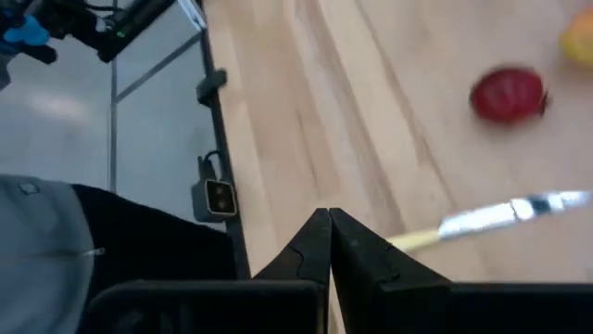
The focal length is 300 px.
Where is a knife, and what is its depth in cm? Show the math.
Location: (498, 216)
Opposite edges: (487, 206), (493, 228)
Apparent size = sqrt((493 - 487)^2 + (228 - 206)^2) = 23 px
Actual size ≈ 1.9 cm
Depth = focal length * actual size / apparent size = 300 * 1.9 / 23 = 24.8 cm
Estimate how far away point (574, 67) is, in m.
0.240
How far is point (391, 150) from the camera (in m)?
0.303
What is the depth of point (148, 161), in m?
2.008
